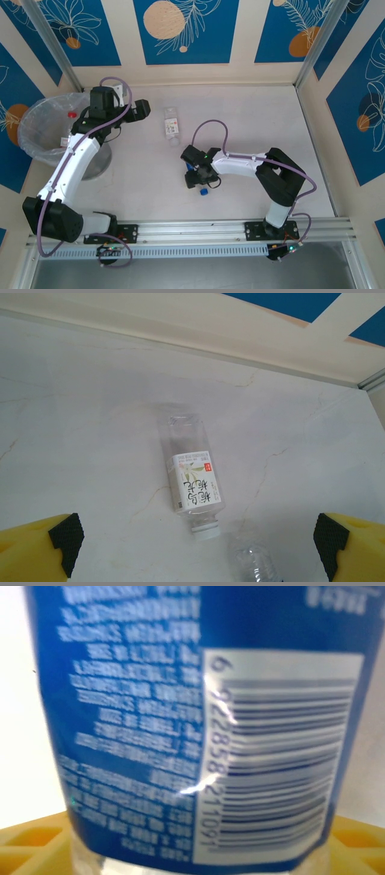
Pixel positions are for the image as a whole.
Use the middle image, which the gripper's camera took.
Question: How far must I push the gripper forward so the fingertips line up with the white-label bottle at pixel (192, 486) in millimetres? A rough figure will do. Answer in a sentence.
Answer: It's 206 mm.

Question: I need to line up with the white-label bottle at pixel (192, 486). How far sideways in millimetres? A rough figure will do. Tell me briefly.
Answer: Just about 3 mm left.

